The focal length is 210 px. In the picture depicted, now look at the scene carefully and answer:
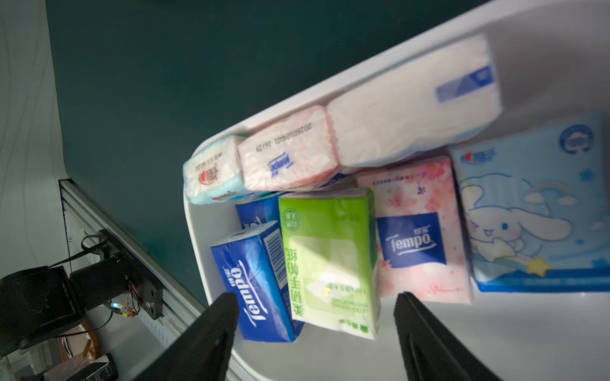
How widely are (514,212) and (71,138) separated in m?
0.665

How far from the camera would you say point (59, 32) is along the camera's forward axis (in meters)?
0.379

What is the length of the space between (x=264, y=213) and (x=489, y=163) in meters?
0.143

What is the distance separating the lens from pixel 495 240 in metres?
0.106

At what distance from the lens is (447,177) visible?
112 millimetres

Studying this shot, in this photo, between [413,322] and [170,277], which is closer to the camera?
[413,322]

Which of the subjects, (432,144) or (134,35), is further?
(134,35)

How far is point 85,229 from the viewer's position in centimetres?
46.2

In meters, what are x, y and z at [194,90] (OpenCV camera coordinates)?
(-0.124, -0.101, 0.237)

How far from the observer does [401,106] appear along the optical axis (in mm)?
76

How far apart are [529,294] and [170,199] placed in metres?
0.361

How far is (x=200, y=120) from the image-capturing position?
0.786 feet

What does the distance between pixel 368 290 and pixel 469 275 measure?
56 mm

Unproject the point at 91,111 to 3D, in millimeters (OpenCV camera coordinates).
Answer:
(-370, -121, 366)

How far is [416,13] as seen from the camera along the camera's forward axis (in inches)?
5.27

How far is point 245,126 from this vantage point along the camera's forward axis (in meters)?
0.120

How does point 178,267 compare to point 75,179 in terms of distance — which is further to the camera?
point 75,179
